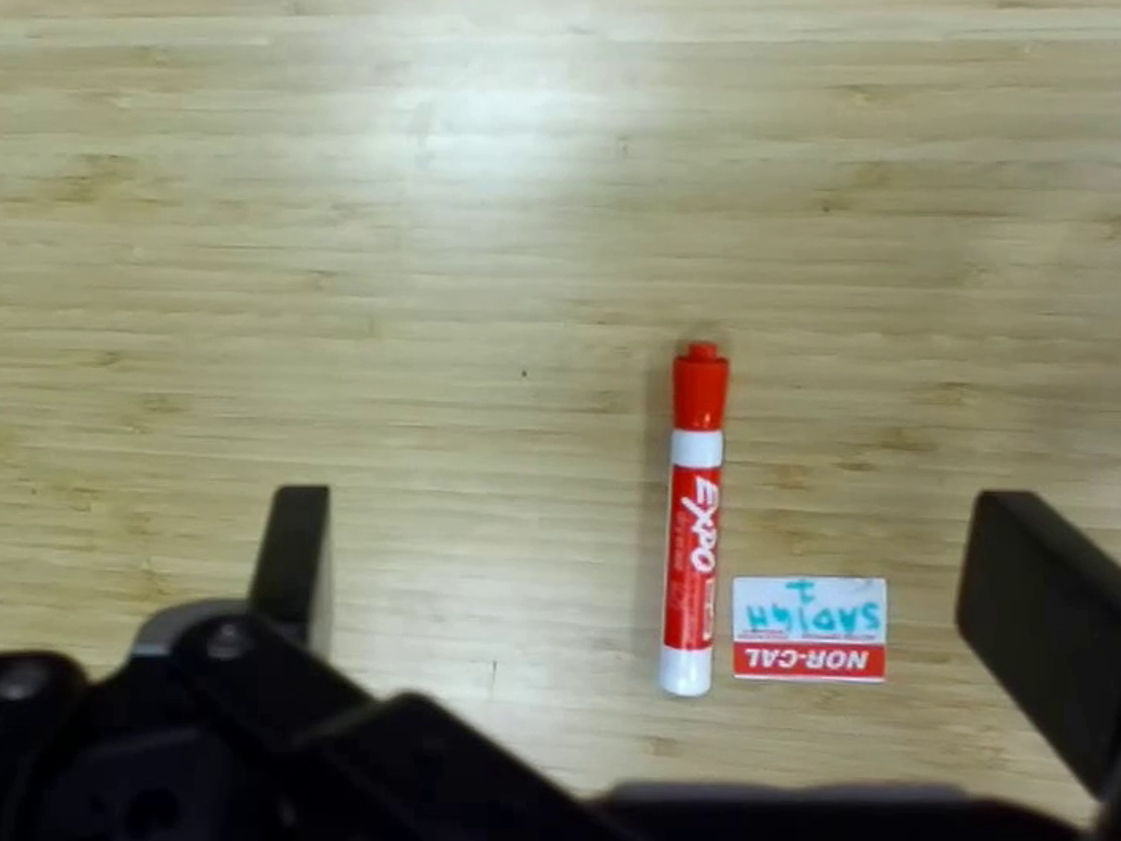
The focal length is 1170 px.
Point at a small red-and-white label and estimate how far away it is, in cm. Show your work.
Location: (811, 629)
Edge pixels: (731, 629), (886, 629)
Span in pixels = 886 − 731 = 155 px
Actual span ≈ 5.2 cm
Distance from the camera = focal length × actual span / span in pixels = 1170 × 5.2 / 155 = 39.3 cm
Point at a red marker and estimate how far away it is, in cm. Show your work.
Location: (691, 556)
Edge pixels: (688, 696), (701, 341)
Span in pixels = √((701 − 688)² + (696 − 341)²) = 355 px
Actual span ≈ 12.2 cm
Distance from the camera = focal length × actual span / span in pixels = 1170 × 12.2 / 355 = 40.2 cm
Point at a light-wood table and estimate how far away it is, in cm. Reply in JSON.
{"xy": [53, 207], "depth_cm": 42.4}
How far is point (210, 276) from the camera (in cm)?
41.8
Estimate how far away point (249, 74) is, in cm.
40.2
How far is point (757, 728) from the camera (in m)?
0.42
